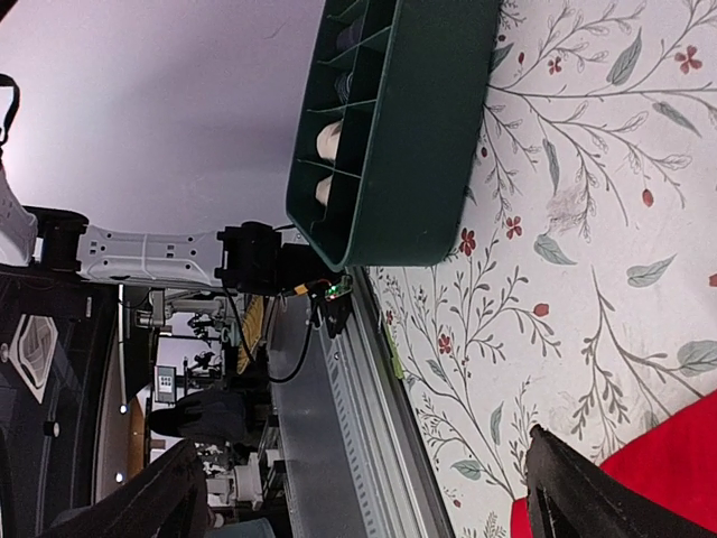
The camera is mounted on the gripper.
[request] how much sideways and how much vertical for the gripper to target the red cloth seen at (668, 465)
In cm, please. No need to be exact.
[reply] Right by 13 centimeters, then down by 3 centimeters.
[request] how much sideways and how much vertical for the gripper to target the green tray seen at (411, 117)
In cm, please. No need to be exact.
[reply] Right by 3 centimeters, then up by 8 centimeters.
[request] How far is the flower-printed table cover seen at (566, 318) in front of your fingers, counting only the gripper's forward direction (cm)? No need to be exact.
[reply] 9 centimeters.
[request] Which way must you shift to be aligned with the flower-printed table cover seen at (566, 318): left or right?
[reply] Right.
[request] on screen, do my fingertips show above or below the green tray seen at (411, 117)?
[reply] Below.
